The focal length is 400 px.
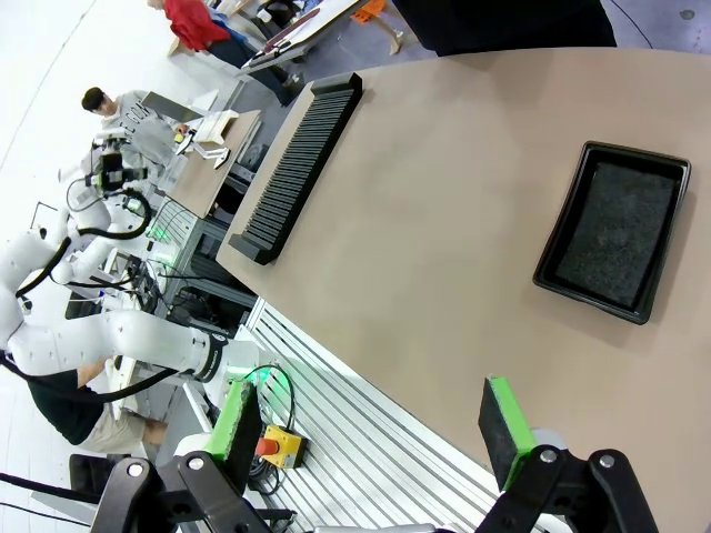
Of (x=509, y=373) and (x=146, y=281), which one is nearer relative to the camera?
(x=509, y=373)

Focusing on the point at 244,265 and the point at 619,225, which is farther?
the point at 244,265

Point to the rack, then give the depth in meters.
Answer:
[293, 166], 0.910 meters

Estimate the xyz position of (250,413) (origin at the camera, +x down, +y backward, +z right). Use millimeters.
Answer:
(48, -130, -37)

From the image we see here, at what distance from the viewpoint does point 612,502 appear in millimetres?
70

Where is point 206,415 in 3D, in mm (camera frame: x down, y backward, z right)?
(405, -1044, -429)

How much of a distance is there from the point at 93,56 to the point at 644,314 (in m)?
4.812

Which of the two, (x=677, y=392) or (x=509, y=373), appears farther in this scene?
(x=509, y=373)

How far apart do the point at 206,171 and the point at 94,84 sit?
8.870ft

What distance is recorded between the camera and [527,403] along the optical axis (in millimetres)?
391

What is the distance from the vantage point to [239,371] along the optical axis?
968 mm

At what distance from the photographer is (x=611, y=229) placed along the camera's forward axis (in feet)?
1.227

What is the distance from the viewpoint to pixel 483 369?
0.445m

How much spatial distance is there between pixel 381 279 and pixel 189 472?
20.98 inches

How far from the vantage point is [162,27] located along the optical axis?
3.508 meters

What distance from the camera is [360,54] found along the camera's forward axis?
9.250ft

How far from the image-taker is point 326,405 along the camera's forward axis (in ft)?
2.666

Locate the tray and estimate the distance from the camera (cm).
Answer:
(610,227), 37.6 cm

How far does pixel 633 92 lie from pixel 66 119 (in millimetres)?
4574
